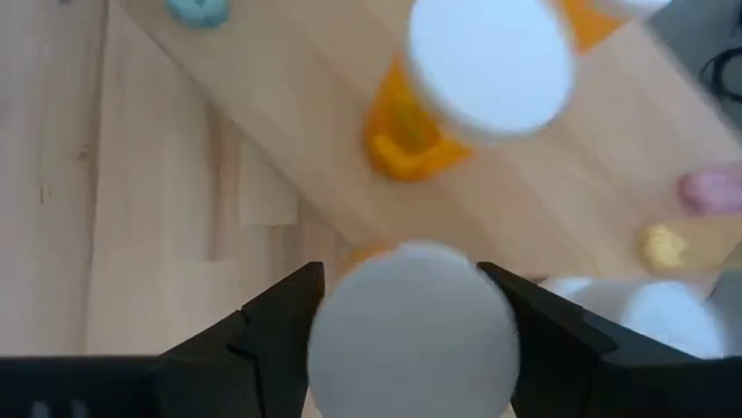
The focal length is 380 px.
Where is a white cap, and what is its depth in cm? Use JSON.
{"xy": [490, 56], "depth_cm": 9.1}
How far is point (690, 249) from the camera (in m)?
0.164
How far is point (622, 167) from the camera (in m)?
0.183
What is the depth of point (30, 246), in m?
0.242
